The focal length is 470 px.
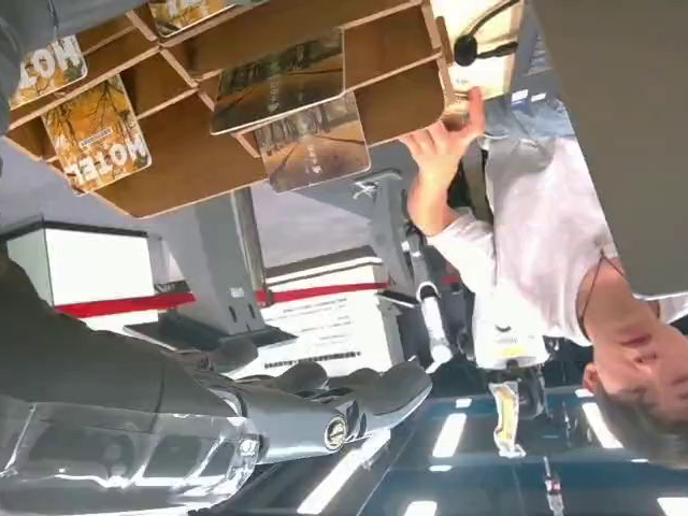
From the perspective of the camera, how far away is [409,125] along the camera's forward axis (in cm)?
22.2

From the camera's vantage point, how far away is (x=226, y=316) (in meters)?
1.306

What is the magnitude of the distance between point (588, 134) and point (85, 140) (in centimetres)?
28.2

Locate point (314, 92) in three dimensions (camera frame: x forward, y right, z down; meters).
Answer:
(0.163, -0.011, -0.058)

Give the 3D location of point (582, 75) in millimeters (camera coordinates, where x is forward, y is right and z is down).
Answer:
(305, 151, -116)

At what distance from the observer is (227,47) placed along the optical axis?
190 mm

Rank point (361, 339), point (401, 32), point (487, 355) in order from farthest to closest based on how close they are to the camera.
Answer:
point (361, 339) > point (487, 355) > point (401, 32)

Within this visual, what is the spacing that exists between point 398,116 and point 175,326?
1288 millimetres

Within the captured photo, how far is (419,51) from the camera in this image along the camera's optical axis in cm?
19.2

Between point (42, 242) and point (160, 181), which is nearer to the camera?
point (160, 181)

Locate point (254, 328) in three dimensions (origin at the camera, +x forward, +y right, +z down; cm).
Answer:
(140.6, -27.6, 21.5)

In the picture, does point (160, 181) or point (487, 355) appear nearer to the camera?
point (160, 181)

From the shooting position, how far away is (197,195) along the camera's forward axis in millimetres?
255

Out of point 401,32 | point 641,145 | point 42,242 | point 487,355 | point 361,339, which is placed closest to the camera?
point 401,32

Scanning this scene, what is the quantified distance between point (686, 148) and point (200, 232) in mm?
1203

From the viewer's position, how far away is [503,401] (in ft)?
6.223

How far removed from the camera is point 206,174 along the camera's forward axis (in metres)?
0.253

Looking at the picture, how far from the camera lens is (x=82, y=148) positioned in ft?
0.716

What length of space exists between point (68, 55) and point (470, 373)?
6315 millimetres

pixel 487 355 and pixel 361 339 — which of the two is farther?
pixel 361 339

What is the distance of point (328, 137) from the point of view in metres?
0.227

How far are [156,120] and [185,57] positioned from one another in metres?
0.082

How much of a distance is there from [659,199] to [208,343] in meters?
1.220
